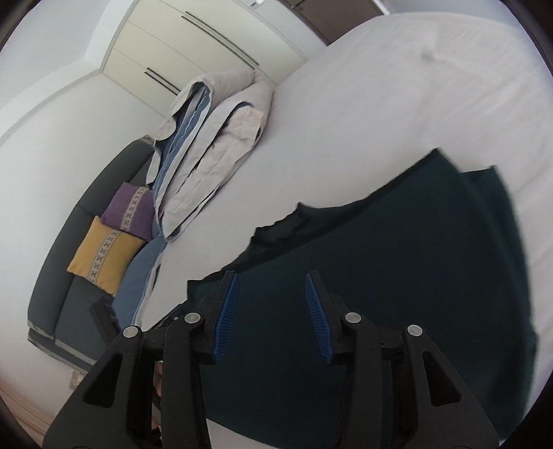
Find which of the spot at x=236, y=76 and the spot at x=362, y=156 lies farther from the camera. The spot at x=236, y=76, by depth.
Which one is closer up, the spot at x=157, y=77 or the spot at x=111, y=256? The spot at x=111, y=256 is closest.
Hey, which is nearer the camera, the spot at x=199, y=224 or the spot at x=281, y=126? Closer: the spot at x=281, y=126
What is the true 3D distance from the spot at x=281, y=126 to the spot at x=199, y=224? Best guess: 15.9in.
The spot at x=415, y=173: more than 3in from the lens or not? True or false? true
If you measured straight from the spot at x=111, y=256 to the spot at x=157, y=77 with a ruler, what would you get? About 87.7in apart.
